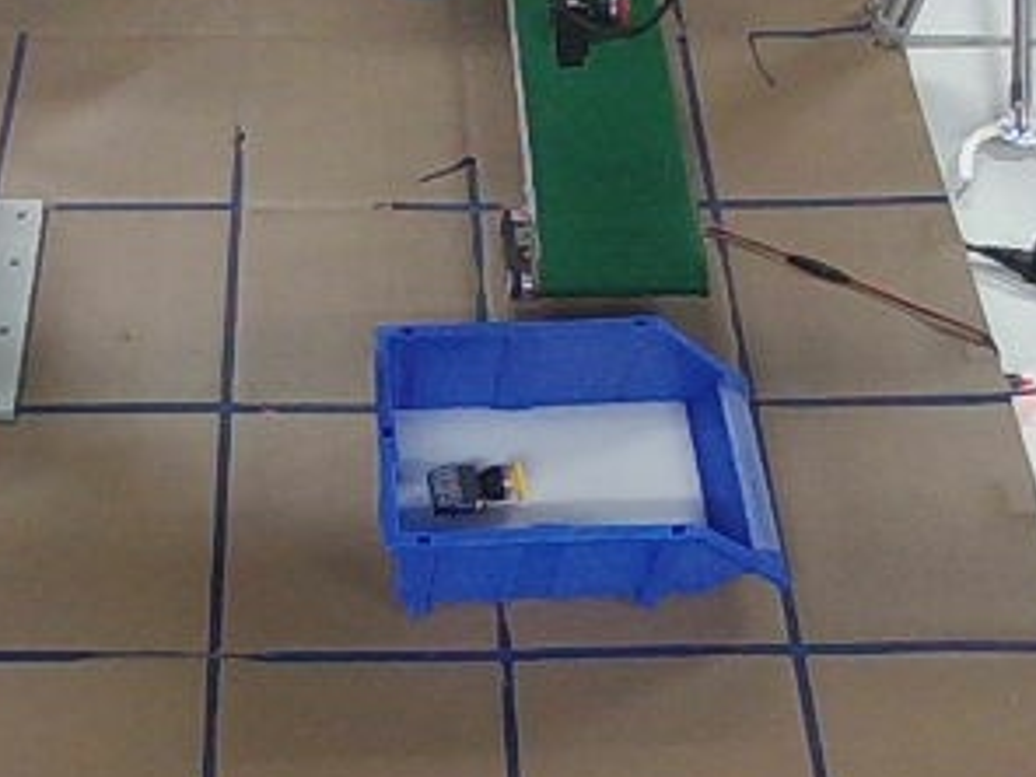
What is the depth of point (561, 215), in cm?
119.4
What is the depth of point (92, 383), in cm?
119.4
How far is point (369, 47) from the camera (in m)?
1.41
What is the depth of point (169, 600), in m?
1.09
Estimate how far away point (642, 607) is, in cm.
107.5
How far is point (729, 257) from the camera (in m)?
1.26
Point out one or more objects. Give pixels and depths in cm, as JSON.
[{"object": "yellow push button", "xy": [453, 488], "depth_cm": 107.3}, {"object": "white foam pad right bin", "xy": [589, 467], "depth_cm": 109.8}, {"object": "red black wire pair", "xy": [789, 257], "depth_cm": 125.8}]
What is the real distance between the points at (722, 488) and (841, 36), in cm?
62.4
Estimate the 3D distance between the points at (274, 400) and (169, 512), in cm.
14.6
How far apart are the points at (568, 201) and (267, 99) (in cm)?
36.3
